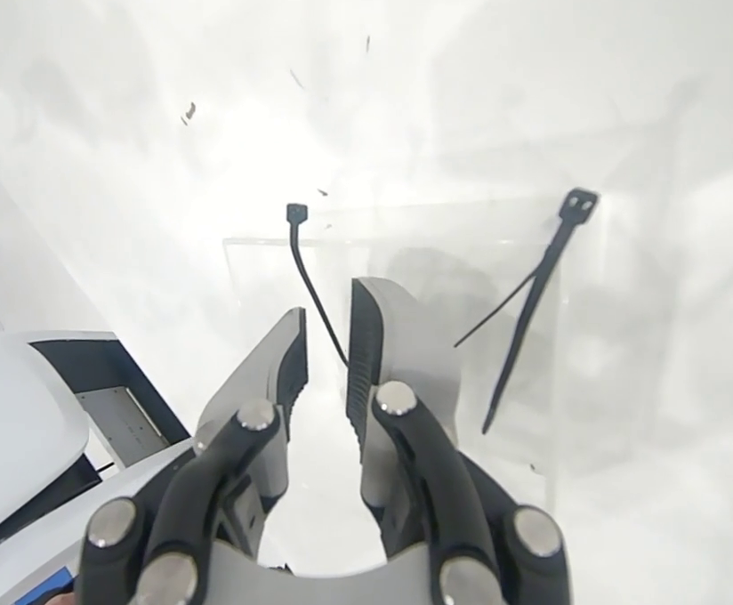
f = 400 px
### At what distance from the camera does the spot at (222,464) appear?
74 millimetres

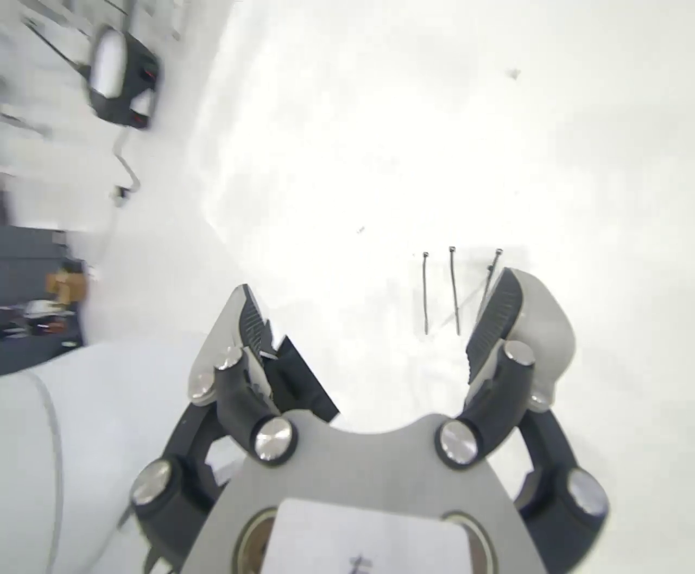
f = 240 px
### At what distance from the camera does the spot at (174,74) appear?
2014 millimetres

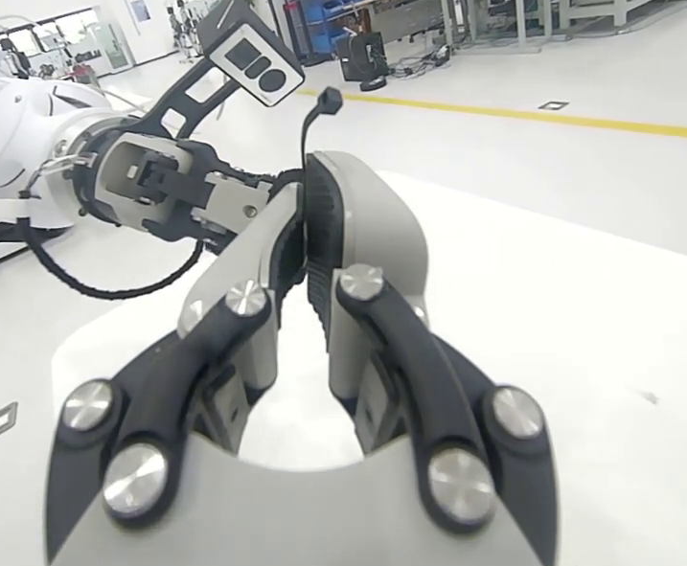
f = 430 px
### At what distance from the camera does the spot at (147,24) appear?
5712 millimetres

